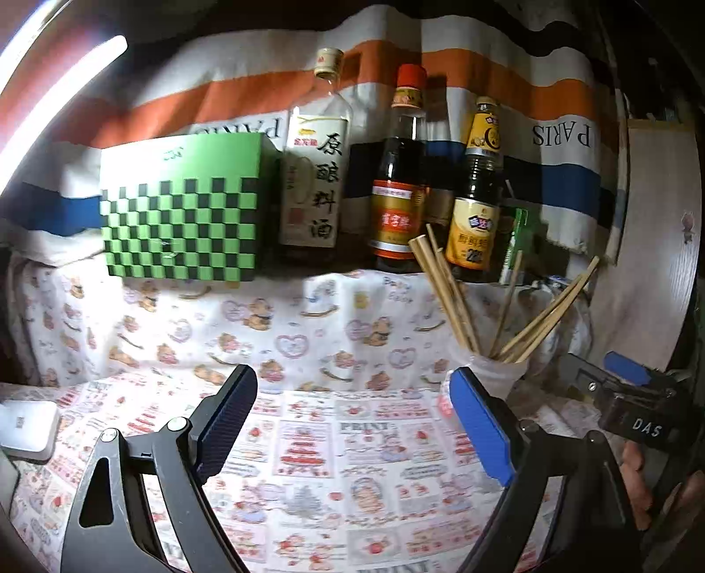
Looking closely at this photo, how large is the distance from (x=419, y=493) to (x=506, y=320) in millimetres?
247

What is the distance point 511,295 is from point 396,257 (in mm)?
153

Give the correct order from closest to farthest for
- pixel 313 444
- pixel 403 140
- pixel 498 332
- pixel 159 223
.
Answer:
1. pixel 159 223
2. pixel 313 444
3. pixel 403 140
4. pixel 498 332

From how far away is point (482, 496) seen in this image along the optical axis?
175mm

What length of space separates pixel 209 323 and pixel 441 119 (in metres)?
0.37

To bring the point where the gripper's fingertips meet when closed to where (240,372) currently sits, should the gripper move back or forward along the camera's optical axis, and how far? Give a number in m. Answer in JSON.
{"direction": "back", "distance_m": 0.040}

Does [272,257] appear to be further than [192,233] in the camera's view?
Yes

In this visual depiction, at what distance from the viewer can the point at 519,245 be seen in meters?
0.31

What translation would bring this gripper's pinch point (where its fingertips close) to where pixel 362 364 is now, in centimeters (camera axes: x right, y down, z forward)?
(1.4, 4.7, 17.8)

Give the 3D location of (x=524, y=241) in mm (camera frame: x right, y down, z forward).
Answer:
(234, -72, 308)

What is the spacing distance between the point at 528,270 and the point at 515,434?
42.5 cm

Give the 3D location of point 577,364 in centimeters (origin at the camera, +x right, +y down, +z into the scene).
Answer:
(15.0, 4.7, 12.8)

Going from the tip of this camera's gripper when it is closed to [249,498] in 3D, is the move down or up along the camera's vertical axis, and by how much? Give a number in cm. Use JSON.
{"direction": "down", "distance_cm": 13.1}

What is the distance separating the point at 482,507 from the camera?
16.3cm

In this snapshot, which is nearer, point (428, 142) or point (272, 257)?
point (272, 257)

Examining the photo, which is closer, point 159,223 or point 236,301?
point 159,223

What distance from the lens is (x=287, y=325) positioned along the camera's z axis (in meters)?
0.28

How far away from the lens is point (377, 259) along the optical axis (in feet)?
1.00

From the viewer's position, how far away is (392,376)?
0.33m

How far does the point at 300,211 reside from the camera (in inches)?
10.40

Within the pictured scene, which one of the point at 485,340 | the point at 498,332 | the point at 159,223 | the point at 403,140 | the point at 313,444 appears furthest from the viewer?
the point at 485,340

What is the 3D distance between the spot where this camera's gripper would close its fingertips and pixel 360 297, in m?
0.15

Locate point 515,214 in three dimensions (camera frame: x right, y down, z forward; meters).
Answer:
(0.220, -0.107, 0.303)

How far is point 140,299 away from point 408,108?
0.37m

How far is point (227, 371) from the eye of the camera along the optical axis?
286 mm

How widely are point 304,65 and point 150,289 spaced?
1.128ft

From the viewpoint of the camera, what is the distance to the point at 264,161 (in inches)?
8.14
